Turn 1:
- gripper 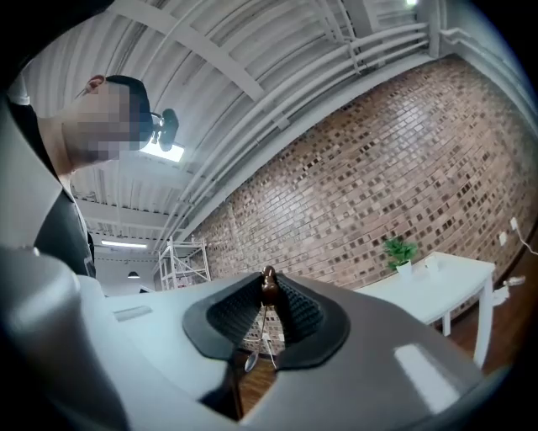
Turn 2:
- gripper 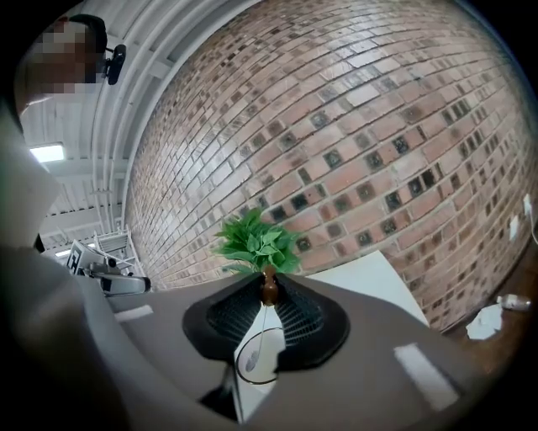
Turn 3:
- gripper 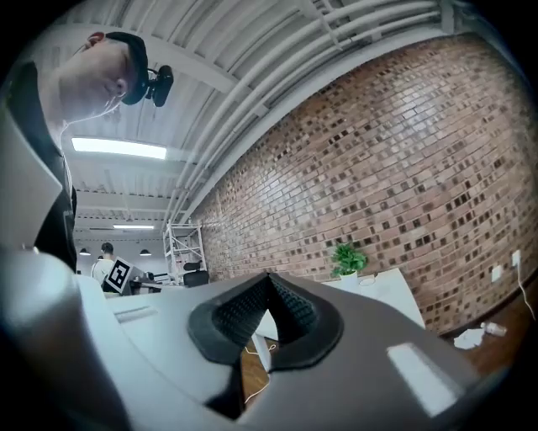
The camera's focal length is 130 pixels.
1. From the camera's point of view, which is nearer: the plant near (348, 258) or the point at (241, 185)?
The plant near (348, 258).
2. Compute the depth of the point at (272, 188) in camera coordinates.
4.1 ft.
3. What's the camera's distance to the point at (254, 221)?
4.6 ft.
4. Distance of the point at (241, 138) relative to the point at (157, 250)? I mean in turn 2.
4.0 ft.
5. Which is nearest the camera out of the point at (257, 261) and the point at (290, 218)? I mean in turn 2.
The point at (257, 261).
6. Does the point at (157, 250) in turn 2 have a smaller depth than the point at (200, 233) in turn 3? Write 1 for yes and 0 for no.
1
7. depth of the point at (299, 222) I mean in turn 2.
1.2 ft.
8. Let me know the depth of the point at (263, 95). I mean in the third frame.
3.5 ft.
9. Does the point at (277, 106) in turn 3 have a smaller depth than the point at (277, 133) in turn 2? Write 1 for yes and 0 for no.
0
